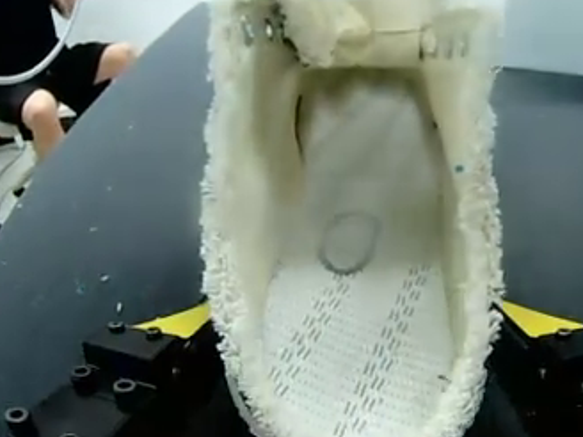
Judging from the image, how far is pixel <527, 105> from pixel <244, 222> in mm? roughly 258 mm
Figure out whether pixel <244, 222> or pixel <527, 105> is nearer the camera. pixel <244, 222>
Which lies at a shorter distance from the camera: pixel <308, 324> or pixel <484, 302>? pixel <484, 302>
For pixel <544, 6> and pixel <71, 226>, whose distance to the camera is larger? pixel <544, 6>
